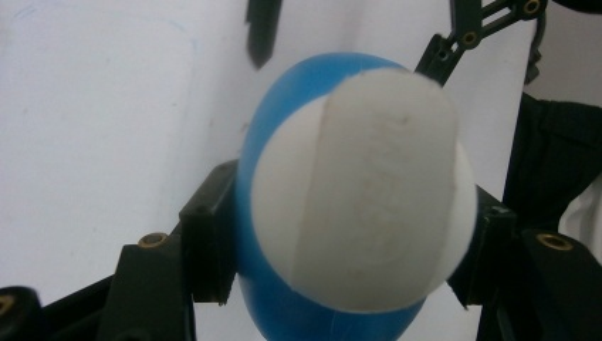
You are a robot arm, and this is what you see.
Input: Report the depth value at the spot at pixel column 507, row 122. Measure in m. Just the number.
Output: 0.28
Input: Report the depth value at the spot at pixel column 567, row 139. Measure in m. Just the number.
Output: 0.36
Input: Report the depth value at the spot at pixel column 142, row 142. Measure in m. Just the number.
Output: 0.29
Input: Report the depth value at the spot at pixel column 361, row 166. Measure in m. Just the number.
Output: 0.06
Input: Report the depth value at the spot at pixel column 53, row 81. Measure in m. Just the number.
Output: 0.29
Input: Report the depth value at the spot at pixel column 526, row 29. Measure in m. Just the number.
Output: 0.28
